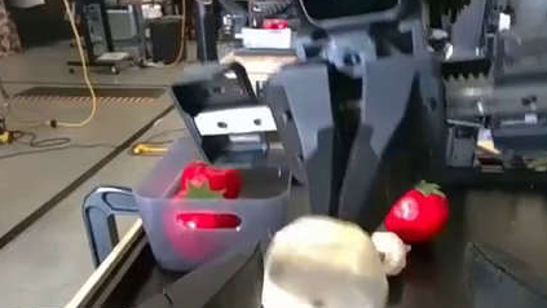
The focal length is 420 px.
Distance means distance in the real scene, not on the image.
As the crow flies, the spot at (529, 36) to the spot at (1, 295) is 2027 mm.
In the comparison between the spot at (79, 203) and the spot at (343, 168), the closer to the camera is the spot at (343, 168).
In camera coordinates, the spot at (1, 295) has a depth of 1719 mm.
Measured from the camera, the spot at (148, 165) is 2862 mm away.
